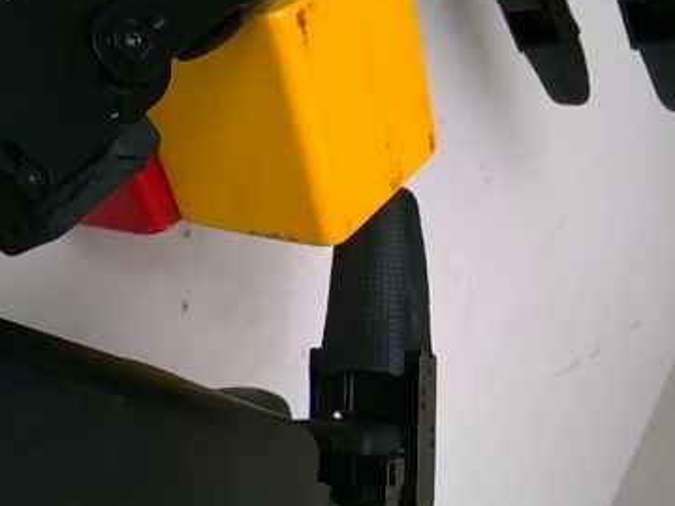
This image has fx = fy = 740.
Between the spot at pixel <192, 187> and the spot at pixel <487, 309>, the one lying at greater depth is the spot at pixel <487, 309>.
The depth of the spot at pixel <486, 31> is 15 inches.
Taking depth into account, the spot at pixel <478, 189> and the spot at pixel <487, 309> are 3 inches apart.
